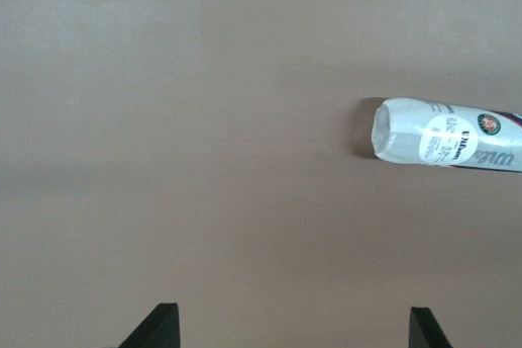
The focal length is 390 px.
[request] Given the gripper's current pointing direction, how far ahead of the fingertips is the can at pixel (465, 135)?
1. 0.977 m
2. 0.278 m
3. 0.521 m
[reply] 2
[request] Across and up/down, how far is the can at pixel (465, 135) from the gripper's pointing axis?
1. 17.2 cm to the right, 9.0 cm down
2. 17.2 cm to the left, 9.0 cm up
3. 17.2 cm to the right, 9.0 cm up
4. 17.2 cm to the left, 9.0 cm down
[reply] 3
